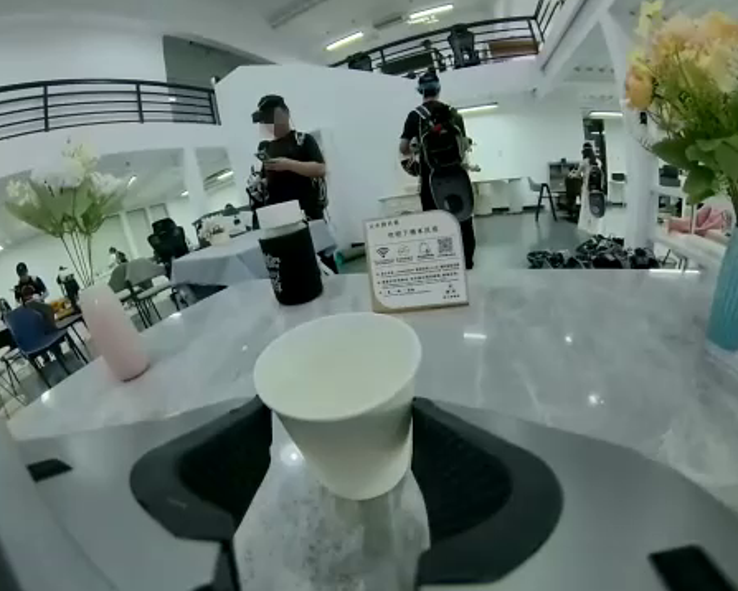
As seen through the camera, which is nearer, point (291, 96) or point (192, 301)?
point (192, 301)

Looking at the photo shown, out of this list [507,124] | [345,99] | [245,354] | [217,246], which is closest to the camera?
[245,354]

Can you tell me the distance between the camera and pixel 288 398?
81 mm

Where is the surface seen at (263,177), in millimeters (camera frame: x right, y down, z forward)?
(-711, -805, 1492)

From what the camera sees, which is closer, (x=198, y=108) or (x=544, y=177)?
(x=198, y=108)

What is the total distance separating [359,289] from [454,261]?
0.533 ft

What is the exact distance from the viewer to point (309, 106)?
9.857ft

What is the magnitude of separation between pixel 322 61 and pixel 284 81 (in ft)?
8.765

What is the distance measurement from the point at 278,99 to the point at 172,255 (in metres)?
2.472

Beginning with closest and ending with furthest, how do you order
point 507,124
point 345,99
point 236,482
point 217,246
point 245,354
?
point 236,482 → point 245,354 → point 217,246 → point 345,99 → point 507,124

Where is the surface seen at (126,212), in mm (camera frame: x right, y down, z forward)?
(-4568, -1541, 3296)

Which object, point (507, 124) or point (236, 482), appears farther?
point (507, 124)

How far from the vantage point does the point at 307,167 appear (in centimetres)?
144.3

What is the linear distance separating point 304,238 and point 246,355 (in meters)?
0.192

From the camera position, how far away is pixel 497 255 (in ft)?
8.679

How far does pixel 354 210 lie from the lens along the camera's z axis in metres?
3.376

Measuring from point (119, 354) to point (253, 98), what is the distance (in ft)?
15.333

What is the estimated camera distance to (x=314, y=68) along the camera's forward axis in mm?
2800

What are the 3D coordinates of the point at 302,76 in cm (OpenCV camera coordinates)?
(-91.8, -327.9, 286.9)

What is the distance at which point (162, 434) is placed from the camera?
6.34 inches

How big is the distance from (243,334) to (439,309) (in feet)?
0.862

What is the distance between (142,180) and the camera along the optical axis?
3.195m

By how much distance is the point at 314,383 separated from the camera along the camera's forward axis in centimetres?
8.7
